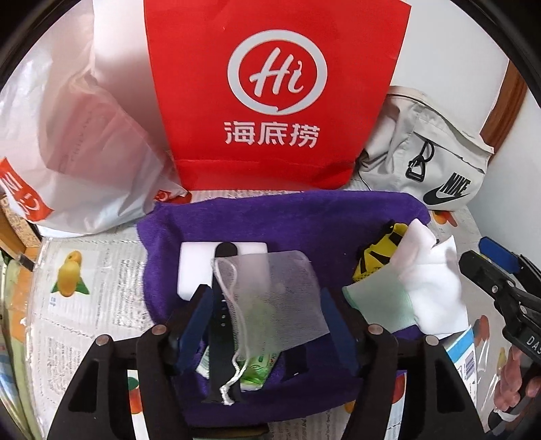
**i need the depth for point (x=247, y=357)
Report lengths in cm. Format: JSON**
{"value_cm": 12.3}

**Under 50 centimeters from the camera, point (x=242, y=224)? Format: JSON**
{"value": true}

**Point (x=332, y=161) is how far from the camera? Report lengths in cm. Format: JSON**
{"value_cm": 22.8}

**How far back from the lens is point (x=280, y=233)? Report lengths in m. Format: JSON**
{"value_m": 0.233}

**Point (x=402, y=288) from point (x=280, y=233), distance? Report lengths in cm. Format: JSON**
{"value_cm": 14.3}

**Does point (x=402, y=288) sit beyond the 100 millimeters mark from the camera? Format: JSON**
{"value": true}

